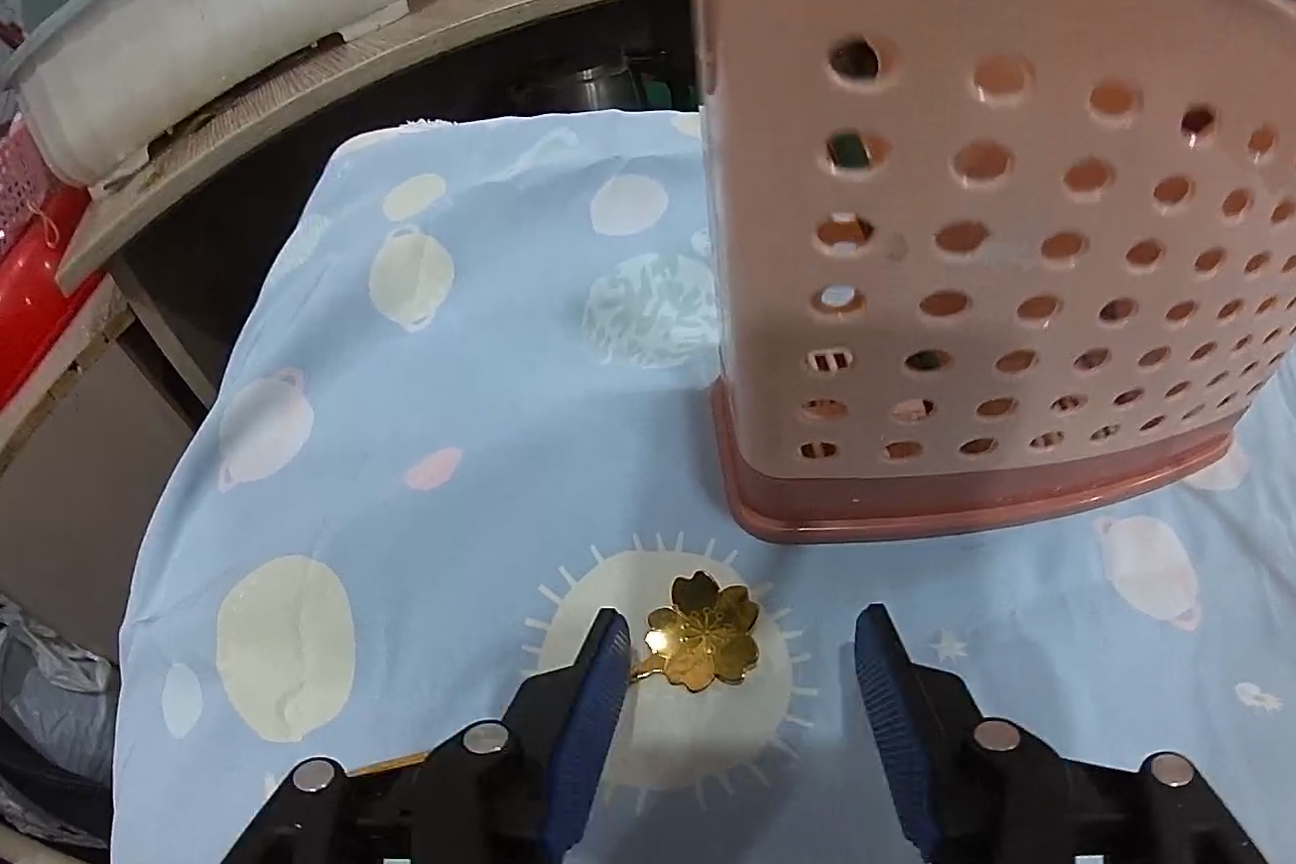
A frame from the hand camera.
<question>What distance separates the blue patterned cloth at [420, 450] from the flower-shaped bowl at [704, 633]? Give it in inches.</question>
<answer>My estimate is 4.1 in.</answer>
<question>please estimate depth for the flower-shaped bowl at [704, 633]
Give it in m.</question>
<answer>Its depth is about 0.142 m.</answer>
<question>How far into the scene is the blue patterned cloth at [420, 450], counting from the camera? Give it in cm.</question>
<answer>Around 17.1 cm.</answer>
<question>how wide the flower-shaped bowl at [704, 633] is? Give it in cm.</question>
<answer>2.8 cm wide.</answer>
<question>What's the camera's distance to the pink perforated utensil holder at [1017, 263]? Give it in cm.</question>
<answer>Around 9.2 cm.</answer>
